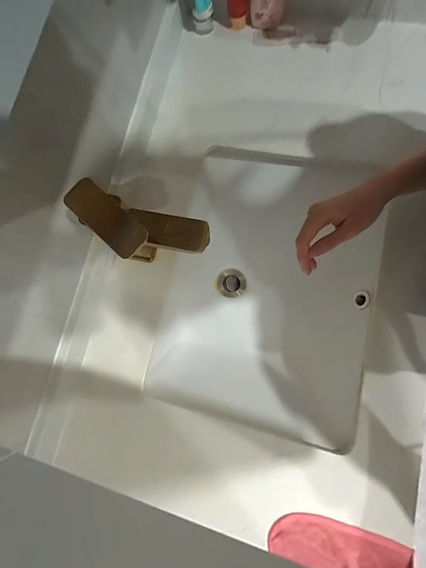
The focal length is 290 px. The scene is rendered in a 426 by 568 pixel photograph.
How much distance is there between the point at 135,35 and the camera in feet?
1.54

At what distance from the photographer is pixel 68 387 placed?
1.353 feet

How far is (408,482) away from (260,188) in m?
0.50

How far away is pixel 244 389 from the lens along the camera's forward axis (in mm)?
565

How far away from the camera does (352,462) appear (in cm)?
40.2

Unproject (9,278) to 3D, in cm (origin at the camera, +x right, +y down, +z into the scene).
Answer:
(-21.4, -0.6, 30.0)

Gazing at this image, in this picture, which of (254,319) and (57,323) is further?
(254,319)

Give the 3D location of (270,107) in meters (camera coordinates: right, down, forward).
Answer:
(0.101, -0.316, 0.520)

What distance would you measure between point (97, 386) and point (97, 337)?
0.231 ft

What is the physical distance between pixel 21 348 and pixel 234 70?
57.6 centimetres

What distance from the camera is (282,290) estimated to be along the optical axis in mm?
604

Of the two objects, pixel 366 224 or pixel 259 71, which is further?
pixel 259 71

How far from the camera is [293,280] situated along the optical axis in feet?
1.98

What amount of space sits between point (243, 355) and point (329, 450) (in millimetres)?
215

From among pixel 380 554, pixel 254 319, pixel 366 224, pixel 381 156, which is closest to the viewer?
pixel 366 224

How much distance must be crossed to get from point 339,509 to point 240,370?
0.799 ft

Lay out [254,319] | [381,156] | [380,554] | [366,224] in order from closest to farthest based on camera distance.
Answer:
[366,224] < [380,554] < [381,156] < [254,319]

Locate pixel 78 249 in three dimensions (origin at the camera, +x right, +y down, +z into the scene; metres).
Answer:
(-0.183, -0.047, 0.393)

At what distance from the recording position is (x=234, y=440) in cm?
42.5

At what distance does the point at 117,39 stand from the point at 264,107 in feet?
0.87

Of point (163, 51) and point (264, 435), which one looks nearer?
point (264, 435)

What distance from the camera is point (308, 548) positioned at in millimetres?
385

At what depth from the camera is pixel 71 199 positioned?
311mm
